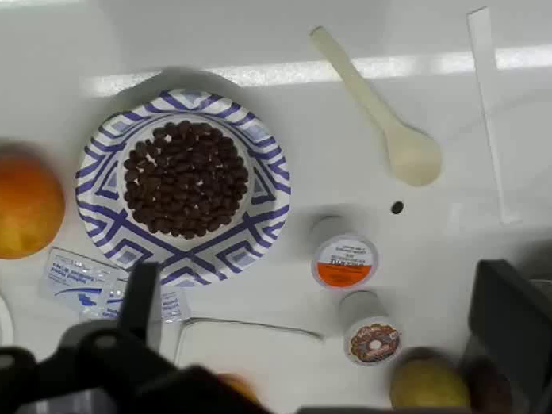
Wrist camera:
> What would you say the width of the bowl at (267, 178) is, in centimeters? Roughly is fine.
15 centimetres
